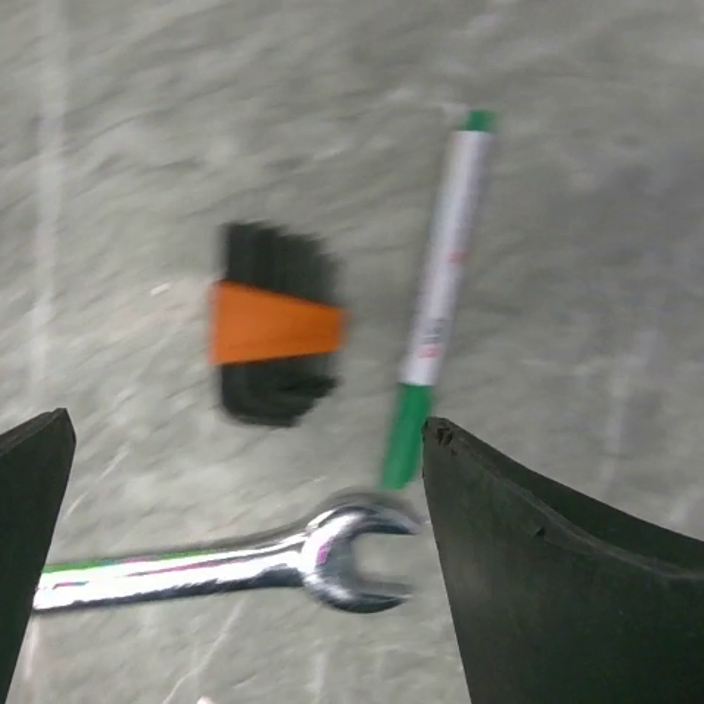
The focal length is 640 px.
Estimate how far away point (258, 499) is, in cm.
26.0
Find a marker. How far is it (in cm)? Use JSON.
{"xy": [473, 135], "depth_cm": 22.9}
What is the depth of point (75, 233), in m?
0.255
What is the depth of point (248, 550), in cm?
26.0
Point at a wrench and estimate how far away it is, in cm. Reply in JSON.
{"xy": [299, 556], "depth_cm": 25.6}
